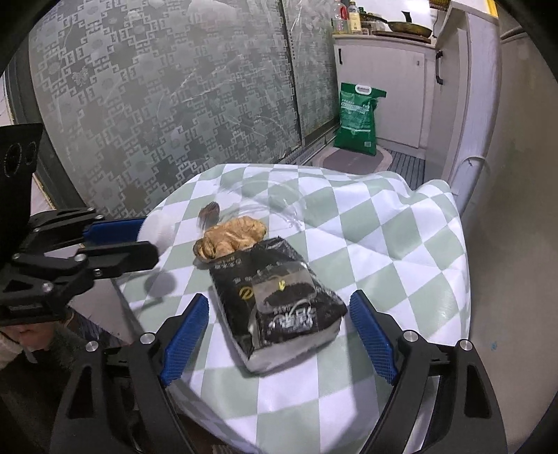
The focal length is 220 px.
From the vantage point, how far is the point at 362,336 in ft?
0.296

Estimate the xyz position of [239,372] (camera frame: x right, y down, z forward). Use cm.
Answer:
(-2.0, 6.9, 9.1)

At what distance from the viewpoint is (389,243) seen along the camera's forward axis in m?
0.138

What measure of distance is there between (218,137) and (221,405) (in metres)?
0.661

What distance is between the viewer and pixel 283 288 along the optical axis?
0.330 feet

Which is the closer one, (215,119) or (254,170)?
(254,170)

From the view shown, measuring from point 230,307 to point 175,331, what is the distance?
0.031 metres

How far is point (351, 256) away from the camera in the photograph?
0.143 meters

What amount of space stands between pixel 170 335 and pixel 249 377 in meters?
0.044

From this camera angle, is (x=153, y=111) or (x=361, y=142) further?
(x=361, y=142)

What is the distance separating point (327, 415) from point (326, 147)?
4.264ft

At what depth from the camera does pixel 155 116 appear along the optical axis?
0.400 m

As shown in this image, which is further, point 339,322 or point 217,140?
point 217,140

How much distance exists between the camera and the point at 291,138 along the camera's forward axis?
2.974 ft

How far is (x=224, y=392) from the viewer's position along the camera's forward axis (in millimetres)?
82

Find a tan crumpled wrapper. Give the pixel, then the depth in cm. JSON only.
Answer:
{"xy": [232, 236], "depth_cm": 15.2}

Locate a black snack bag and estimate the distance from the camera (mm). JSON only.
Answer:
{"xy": [279, 300], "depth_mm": 97}

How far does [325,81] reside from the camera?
3.285 feet

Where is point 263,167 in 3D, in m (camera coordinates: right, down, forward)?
(-0.017, -0.079, 0.240)
